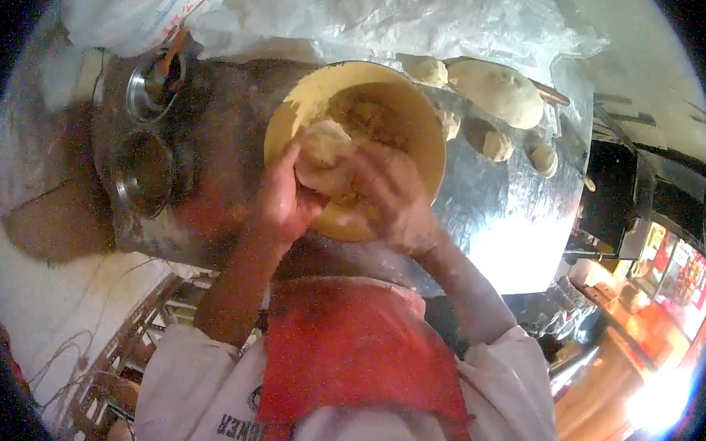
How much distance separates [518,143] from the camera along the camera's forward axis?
1.490ft

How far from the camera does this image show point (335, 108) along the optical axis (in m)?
0.387

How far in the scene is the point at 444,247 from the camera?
0.297 metres

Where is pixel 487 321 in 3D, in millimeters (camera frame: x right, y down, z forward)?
(196, 147, 294)

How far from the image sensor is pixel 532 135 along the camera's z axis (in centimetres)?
44.8

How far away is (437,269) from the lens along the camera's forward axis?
0.300 meters

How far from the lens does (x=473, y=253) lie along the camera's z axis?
1.741 feet

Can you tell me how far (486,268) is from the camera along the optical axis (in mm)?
550

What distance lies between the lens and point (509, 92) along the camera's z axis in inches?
13.81

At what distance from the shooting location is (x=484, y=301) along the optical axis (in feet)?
0.978

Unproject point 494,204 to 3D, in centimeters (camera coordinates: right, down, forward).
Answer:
(32.8, -3.6, 49.5)

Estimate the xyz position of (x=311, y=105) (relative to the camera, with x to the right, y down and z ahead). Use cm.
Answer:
(-6.8, -18.8, 36.3)
